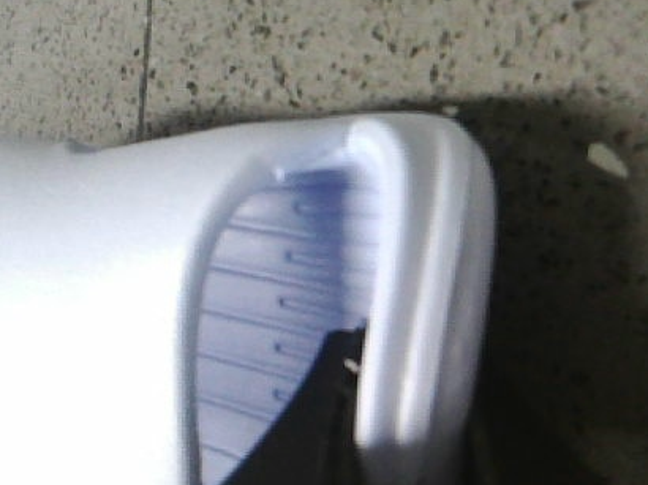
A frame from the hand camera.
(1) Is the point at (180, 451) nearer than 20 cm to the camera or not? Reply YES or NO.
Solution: YES
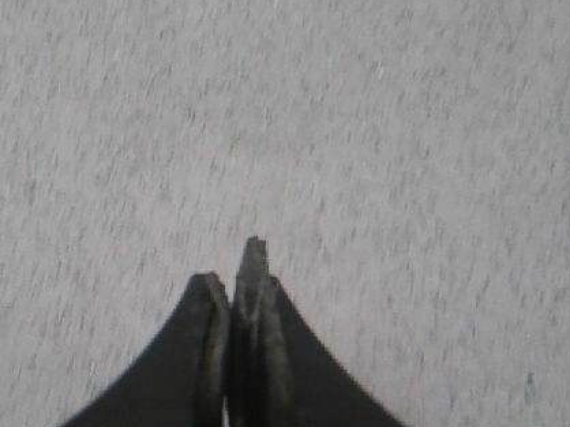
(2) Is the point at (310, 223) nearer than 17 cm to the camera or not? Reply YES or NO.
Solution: NO
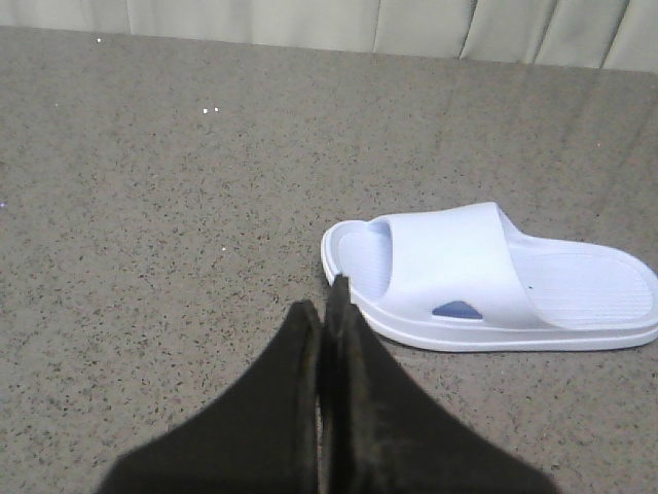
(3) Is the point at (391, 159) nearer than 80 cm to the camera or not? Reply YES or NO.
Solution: YES
